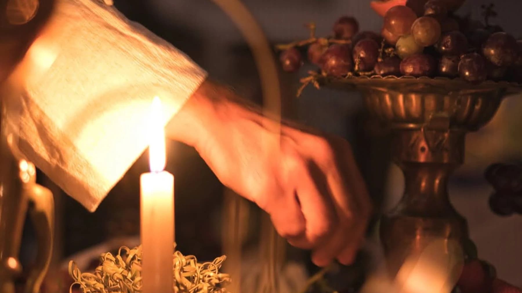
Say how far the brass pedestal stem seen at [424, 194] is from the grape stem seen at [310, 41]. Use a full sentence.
distance from the brass pedestal stem seen at [424, 194] to the grape stem seen at [310, 41] is roughly 137 millimeters
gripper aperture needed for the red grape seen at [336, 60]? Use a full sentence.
To grasp the red grape seen at [336, 60], the gripper must open about 21 millimeters.
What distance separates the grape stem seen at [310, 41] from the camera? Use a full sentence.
From the viewpoint of this photo, the grape stem seen at [310, 41] is 672 millimeters away.
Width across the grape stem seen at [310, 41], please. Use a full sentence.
Measured across, the grape stem seen at [310, 41] comes to 4 millimeters.
